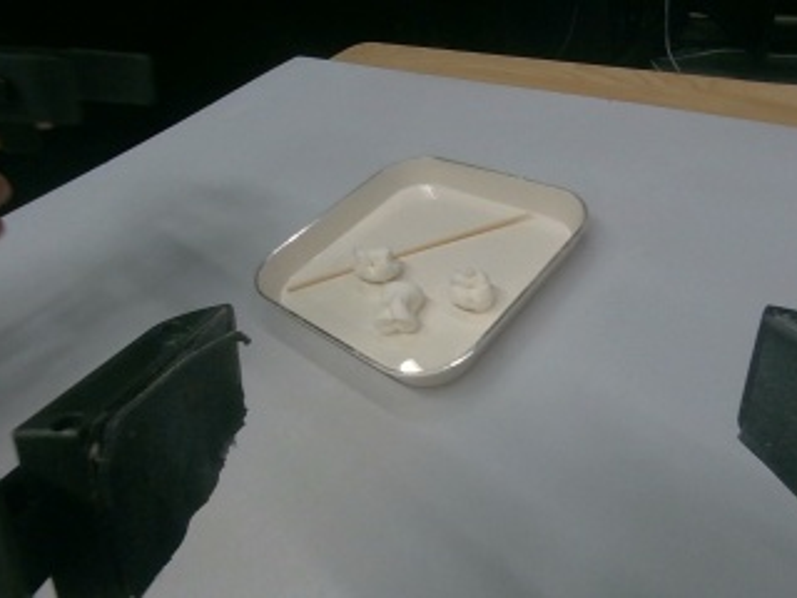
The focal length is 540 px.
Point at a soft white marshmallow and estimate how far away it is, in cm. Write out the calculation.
Location: (397, 320)
Edge pixels: (400, 282), (400, 332)
Apparent span = 332 - 282 = 50 px
True span ≈ 2.7 cm
Distance = focal length · true span / apparent span = 540 · 2.7 / 50 = 29.2 cm
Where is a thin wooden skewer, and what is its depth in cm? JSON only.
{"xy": [504, 223], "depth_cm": 32.0}
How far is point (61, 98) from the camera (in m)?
0.225
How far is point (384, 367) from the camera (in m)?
0.241
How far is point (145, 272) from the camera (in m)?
0.369
